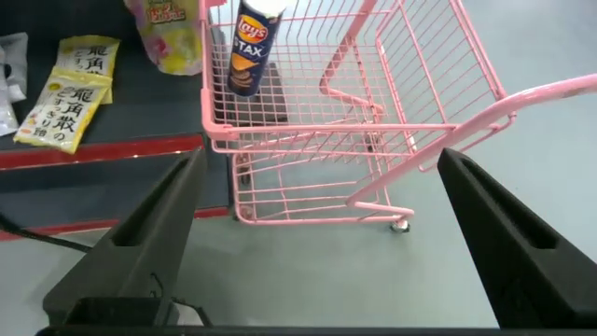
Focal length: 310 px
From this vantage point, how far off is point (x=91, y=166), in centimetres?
About 102.9 centimetres
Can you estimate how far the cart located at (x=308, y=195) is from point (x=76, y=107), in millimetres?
About 756 millimetres
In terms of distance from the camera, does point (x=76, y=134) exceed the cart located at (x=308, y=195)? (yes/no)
No
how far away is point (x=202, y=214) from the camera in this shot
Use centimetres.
About 102.5 centimetres
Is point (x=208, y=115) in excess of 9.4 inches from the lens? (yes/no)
Yes
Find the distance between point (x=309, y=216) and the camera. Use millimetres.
About 1126 millimetres
